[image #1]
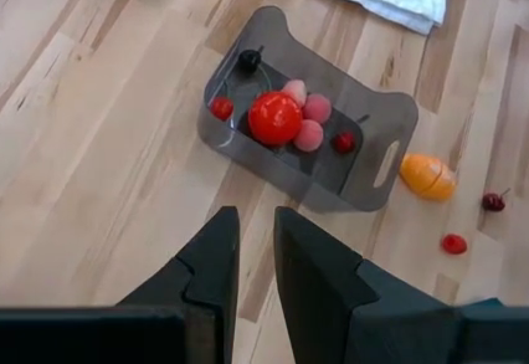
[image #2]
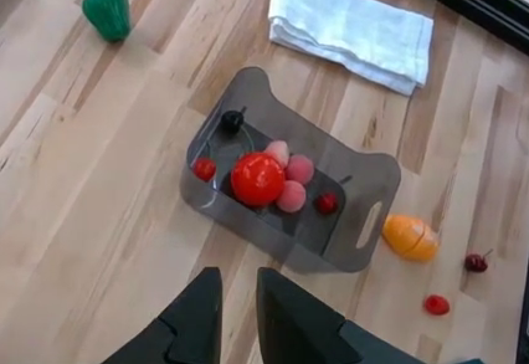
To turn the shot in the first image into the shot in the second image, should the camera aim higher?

Yes.

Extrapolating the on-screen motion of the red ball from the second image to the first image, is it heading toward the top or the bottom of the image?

The top.

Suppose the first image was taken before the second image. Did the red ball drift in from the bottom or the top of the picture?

The top.

